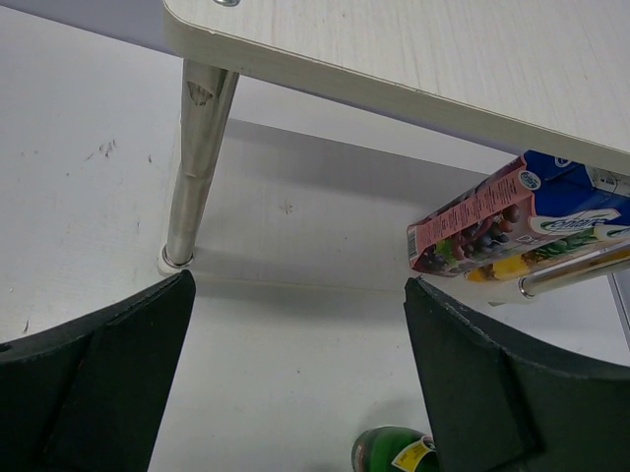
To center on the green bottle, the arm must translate right.
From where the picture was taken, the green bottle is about 37cm away.
